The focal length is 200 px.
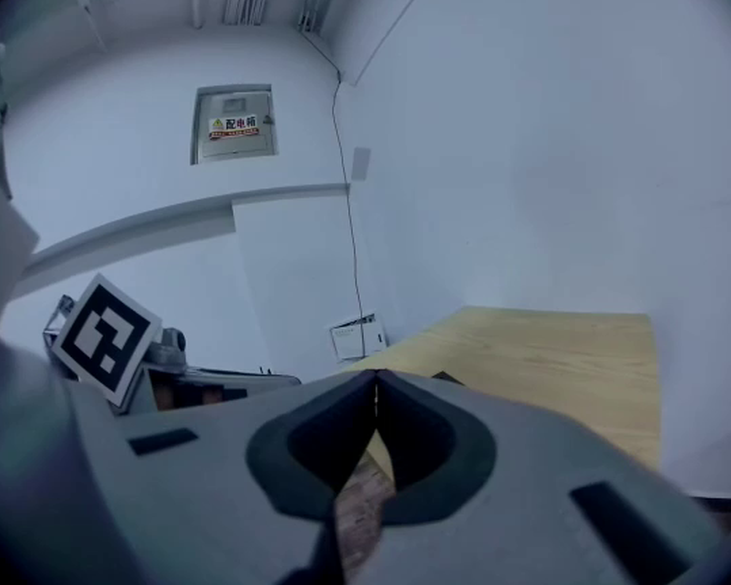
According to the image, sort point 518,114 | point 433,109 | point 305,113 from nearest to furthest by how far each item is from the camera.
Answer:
point 518,114 < point 433,109 < point 305,113

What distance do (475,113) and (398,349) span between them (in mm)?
776

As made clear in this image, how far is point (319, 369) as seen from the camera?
1095 mm

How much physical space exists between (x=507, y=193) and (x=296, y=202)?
966mm

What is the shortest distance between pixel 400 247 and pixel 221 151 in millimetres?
1085

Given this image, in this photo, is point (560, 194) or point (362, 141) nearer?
point (560, 194)

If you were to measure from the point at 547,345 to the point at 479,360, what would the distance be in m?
0.157

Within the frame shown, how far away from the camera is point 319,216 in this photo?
3.466 feet

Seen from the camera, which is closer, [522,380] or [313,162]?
[522,380]

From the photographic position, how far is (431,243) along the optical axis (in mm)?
816

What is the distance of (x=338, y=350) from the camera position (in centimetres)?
113.6

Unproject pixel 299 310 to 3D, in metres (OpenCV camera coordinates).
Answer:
(-0.343, 0.094, 1.040)

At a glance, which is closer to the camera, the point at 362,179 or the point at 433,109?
the point at 433,109

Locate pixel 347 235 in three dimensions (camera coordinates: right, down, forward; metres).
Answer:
(-0.102, -0.322, 1.129)

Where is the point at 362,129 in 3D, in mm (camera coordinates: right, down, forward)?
(-25, -902, 937)

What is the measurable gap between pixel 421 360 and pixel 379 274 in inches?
30.23

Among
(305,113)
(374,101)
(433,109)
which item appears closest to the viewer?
(433,109)

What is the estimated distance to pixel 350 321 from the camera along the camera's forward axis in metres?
1.159

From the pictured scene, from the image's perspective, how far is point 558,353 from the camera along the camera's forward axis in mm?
310

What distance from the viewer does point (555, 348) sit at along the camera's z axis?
328 mm

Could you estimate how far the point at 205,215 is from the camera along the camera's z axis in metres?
0.883

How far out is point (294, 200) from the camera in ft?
3.271

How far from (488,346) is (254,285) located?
99.2 cm
